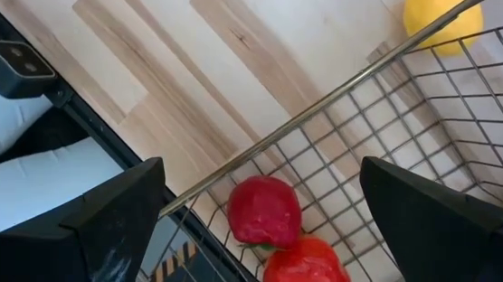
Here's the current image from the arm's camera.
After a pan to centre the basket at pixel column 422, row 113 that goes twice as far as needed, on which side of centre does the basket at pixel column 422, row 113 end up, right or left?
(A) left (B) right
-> A
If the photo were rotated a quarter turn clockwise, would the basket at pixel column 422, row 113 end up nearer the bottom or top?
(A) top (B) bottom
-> B
